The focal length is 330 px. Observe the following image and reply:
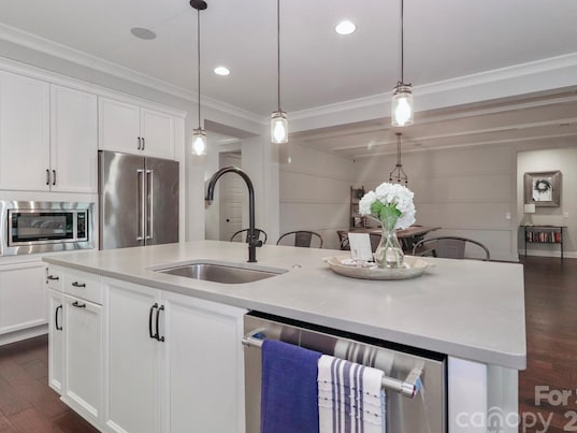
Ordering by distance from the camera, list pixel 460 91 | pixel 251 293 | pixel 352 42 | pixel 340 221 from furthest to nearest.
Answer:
pixel 340 221 > pixel 460 91 > pixel 352 42 > pixel 251 293

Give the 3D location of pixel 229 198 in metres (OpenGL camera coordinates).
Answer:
(-1.31, 0.41, -7.57)

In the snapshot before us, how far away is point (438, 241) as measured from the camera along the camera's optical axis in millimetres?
2630

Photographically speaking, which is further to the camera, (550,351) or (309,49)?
(309,49)

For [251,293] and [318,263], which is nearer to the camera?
[251,293]

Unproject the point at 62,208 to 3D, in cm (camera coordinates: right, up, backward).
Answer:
(-214, 7, -327)

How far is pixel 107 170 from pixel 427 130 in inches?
208

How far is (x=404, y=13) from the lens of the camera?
263cm

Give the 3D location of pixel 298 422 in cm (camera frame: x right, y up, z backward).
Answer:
(3, -57, -92)

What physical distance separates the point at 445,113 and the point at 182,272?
4166 mm

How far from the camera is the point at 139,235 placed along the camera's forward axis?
149 inches

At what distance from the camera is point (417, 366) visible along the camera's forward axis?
79cm

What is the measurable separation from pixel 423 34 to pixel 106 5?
2587 millimetres

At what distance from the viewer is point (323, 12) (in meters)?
2.65

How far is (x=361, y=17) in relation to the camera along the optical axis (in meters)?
2.70

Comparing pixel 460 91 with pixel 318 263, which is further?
pixel 460 91

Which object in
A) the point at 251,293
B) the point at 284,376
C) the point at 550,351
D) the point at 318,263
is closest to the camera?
the point at 284,376

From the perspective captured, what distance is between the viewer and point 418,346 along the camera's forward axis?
2.63ft

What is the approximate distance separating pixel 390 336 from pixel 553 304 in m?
4.26

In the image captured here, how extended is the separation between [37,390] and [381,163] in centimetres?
841

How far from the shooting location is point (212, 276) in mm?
2062

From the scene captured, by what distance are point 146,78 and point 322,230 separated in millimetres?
5039

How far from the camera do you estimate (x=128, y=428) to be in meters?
1.55
